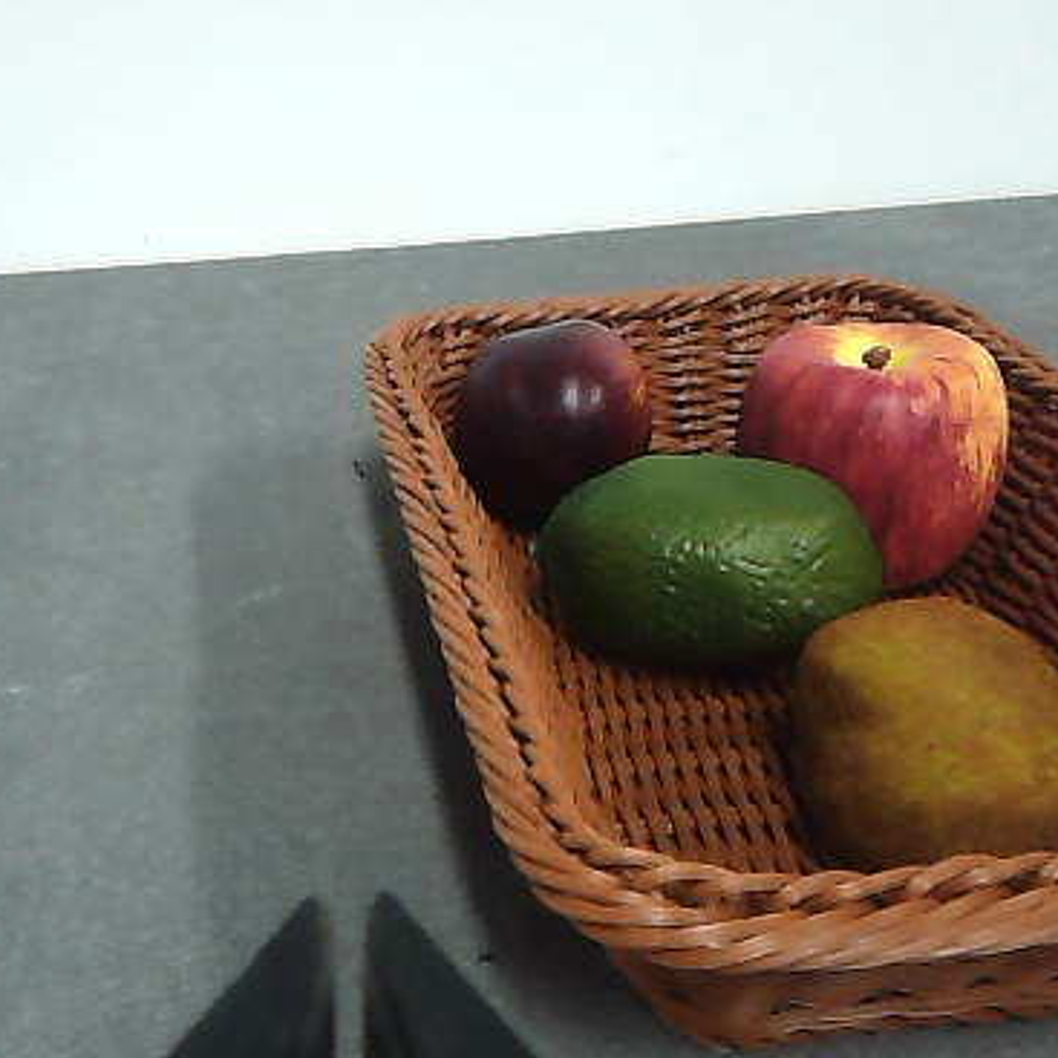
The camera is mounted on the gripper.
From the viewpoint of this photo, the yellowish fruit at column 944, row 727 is 0.255 m away.
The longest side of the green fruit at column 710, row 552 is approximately 0.085 m.
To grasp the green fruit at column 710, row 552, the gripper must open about 0.055 m.
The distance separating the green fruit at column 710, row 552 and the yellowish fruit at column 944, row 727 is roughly 0.076 m.
